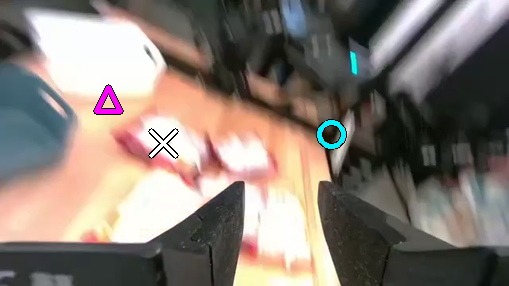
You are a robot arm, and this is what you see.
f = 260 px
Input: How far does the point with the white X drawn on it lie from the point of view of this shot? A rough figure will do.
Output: Roughly 44 cm.
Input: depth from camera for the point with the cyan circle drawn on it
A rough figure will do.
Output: Roughly 80 cm.
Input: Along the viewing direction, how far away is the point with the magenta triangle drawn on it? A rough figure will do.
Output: Roughly 50 cm.
